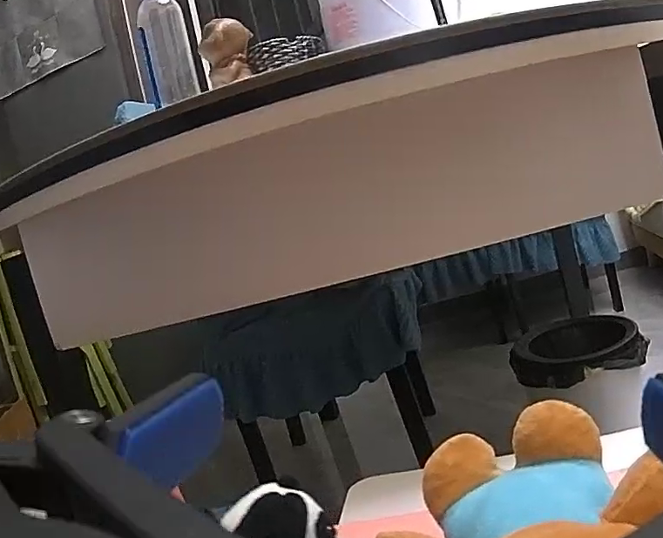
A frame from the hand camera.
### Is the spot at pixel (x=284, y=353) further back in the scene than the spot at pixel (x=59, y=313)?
yes

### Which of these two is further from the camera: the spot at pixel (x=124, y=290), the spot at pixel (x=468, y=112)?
the spot at pixel (x=124, y=290)

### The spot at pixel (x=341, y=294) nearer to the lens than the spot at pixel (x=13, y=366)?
yes

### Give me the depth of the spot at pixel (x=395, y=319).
about 1.21 m

